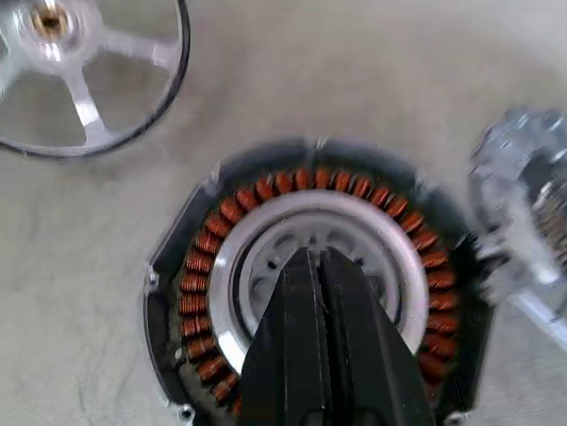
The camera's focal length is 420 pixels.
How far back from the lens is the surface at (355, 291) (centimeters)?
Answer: 7.7
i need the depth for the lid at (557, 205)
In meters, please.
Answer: 0.137
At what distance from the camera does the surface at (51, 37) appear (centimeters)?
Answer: 12.0
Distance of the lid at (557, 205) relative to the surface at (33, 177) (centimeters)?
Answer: 18.6
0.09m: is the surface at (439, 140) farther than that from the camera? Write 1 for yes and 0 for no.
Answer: 1
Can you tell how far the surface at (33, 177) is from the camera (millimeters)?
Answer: 159
